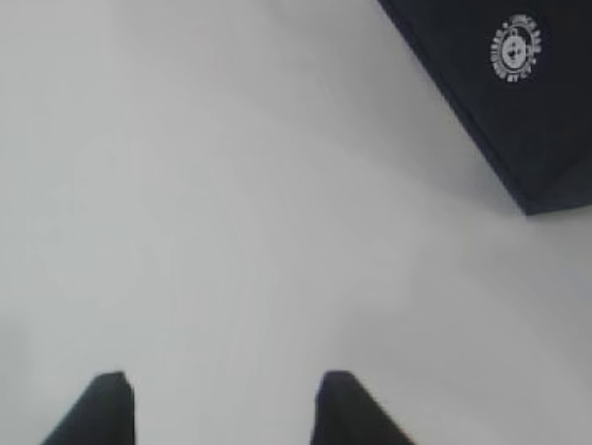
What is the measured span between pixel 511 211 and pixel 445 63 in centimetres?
9.9

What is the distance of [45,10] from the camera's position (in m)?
0.54

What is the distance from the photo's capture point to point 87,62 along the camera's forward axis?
1.680 ft

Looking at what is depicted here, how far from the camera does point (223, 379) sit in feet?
1.27

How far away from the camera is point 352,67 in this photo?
1.706 ft

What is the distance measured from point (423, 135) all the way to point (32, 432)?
0.896 feet

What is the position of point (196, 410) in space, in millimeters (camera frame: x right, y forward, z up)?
(-46, 375, -87)

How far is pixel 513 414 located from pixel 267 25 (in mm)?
292

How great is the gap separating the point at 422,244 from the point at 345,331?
0.224ft

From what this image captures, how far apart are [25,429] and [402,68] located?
311 millimetres

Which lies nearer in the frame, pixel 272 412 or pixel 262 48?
pixel 272 412

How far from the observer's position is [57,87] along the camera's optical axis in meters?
0.50

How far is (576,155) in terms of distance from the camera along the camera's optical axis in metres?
0.42

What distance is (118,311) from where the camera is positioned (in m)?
0.40

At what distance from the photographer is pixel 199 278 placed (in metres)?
0.42

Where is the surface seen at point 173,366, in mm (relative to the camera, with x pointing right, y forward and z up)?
(-59, 388, -69)

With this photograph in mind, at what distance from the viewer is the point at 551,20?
1.352 feet

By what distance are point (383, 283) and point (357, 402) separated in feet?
1.04

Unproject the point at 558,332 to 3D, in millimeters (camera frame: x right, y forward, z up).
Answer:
(125, 413, -53)
